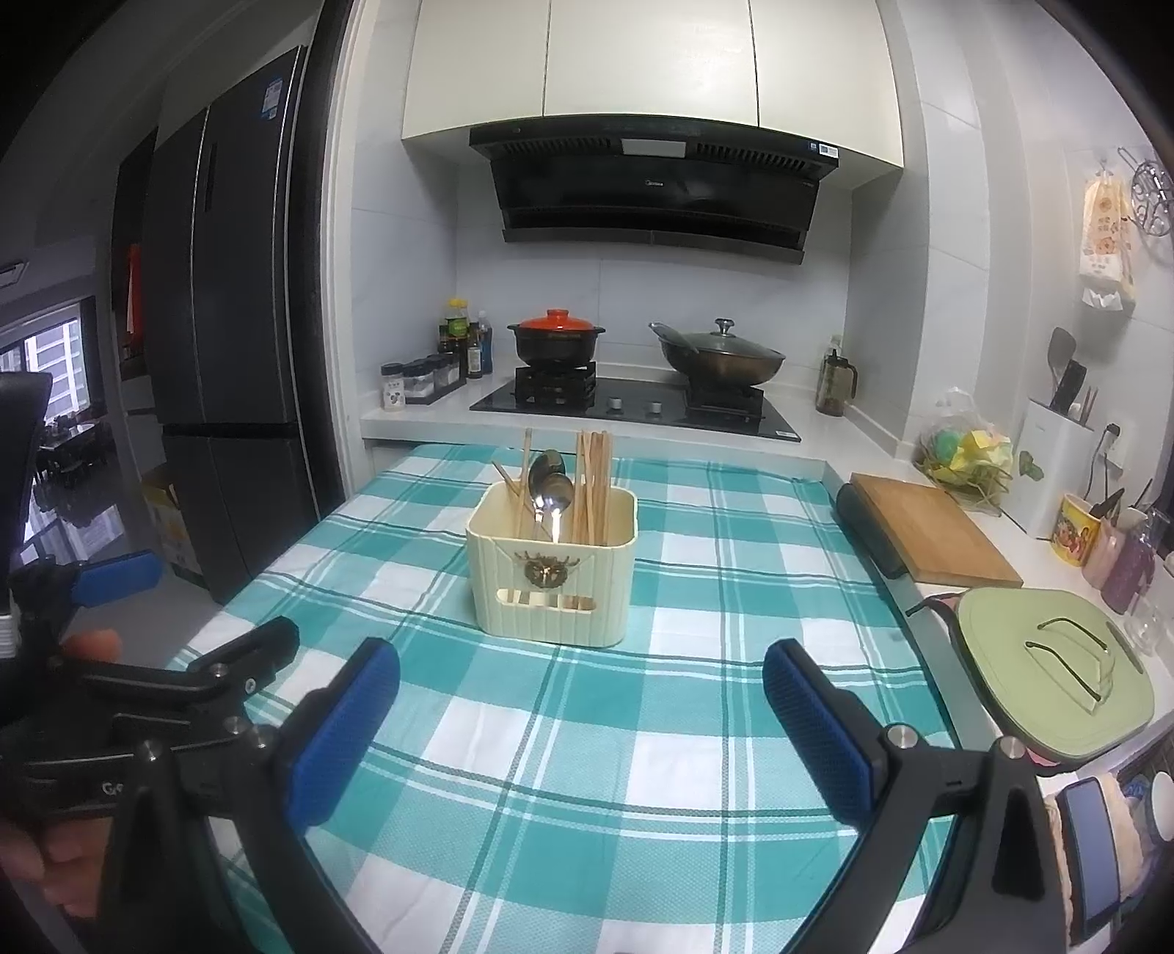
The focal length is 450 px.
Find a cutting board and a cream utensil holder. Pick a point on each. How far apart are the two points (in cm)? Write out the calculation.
Cutting board: at (935, 538), depth ≈ 49.2 cm
Cream utensil holder: at (544, 591), depth ≈ 41.7 cm
Offset across the image ≈ 54.0 cm
Depth offset = 49.2 - 41.7 = 7.5 cm
Distance = sqrt(offset across the image^2 + depth offset^2) = sqrt(54.0^2 + 7.5^2) = 54.5 cm
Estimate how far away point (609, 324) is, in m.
1.31
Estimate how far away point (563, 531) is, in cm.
49.2
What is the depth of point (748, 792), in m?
0.29
